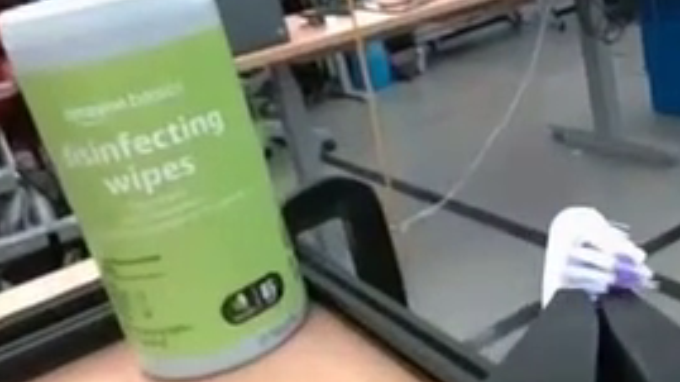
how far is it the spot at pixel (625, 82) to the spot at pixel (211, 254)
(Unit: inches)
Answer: 138.7in
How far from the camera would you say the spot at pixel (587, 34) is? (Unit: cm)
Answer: 279.2cm
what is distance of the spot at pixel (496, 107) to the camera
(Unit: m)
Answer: 3.914m
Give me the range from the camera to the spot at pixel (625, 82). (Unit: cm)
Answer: 365.2cm
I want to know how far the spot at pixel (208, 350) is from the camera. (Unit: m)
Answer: 0.474m
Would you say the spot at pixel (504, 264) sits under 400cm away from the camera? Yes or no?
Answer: yes
